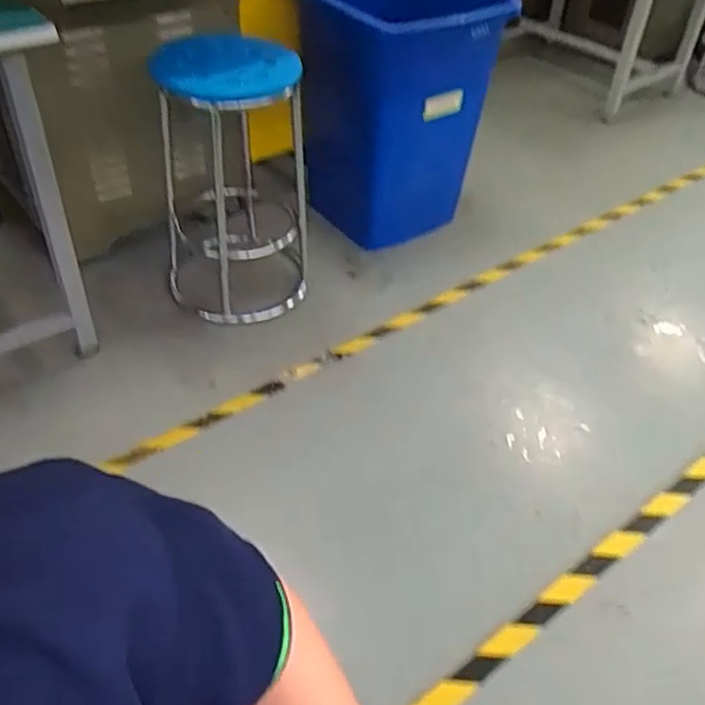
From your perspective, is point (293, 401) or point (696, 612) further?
point (293, 401)

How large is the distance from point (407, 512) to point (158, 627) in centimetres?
113.4

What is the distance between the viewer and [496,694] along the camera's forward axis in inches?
45.60

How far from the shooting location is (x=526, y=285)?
1.982 m

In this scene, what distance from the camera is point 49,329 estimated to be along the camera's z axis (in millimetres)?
1593

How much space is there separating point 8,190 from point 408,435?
1.296 meters

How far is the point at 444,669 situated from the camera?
1.169 metres

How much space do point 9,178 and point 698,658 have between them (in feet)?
6.404

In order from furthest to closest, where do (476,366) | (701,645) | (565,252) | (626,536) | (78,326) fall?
1. (565,252)
2. (476,366)
3. (78,326)
4. (626,536)
5. (701,645)

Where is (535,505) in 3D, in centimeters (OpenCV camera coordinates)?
(38.6, 32.3, 144.8)

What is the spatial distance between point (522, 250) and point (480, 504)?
997mm

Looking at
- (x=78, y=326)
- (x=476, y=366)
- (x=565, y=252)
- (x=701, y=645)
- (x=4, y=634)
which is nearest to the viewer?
(x=4, y=634)

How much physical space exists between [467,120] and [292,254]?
61.4 cm

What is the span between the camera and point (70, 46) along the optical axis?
4.974 feet

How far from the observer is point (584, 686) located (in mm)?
1174

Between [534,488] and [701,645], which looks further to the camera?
[534,488]

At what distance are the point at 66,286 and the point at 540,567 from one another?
45.21 inches

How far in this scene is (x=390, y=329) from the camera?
6.010 feet

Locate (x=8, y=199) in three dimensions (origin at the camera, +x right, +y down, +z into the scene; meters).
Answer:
(-0.967, -0.431, 1.934)

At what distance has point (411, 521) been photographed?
4.357ft

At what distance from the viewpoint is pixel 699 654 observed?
1223 mm

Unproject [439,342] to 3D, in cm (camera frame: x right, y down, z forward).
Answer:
(23.0, -2.7, 181.6)

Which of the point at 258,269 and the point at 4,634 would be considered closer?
the point at 4,634
